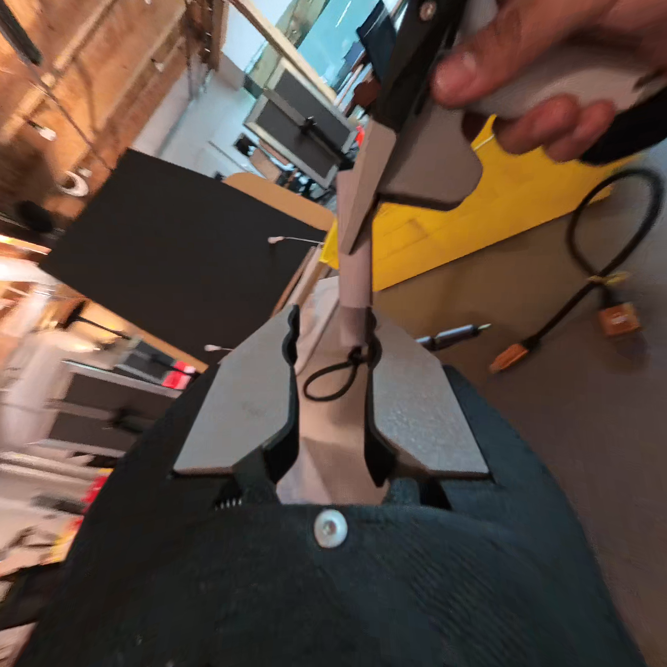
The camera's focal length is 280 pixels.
Operator: Which is at less depth: pixel (240, 438) or pixel (339, 172)?
(A) pixel (240, 438)
(B) pixel (339, 172)
Robot: (A)
Operator: Farther one, pixel (539, 364) or pixel (331, 285)?
(A) pixel (539, 364)
(B) pixel (331, 285)
Robot: (B)
Operator: What is the distance between the camera and pixel (88, 162)?
(A) 797.7 centimetres
(B) 459.9 centimetres
(C) 1383.6 centimetres
Robot: (B)
Operator: quick check: pixel (170, 200) or pixel (543, 223) closer to cam?
(A) pixel (543, 223)
(B) pixel (170, 200)
Robot: (A)
Operator: Roughly how far is pixel (88, 162) from pixel (170, 200) in the actual scene?
(A) 970.8 centimetres
(B) 610.7 centimetres
(C) 384.2 centimetres
(D) 241.7 centimetres
Robot: (B)
Operator: What's the distance between pixel (331, 285) and pixel (339, 172)?
(A) 43.1 centimetres
(B) 20.5 centimetres
(C) 90.6 centimetres
(D) 190.6 centimetres
Robot: (A)
